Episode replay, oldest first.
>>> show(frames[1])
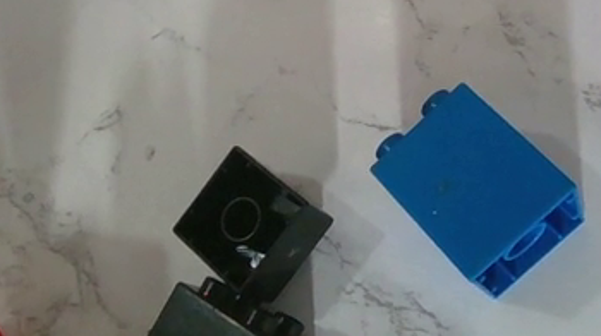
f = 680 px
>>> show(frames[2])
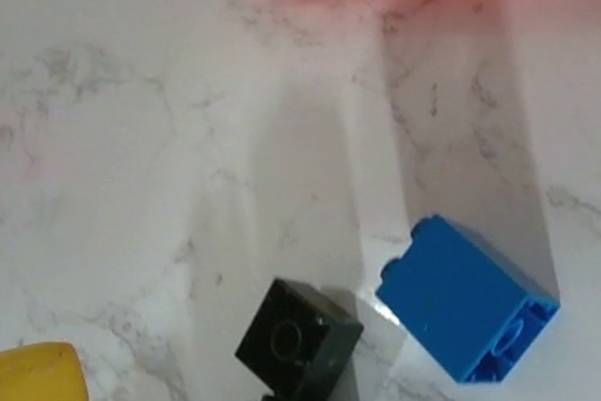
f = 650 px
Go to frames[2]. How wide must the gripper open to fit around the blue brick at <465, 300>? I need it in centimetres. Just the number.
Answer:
3.4
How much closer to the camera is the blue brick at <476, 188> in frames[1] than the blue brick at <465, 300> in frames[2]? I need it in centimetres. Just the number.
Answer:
2.6
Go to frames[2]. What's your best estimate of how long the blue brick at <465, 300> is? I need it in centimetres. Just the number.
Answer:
4.9
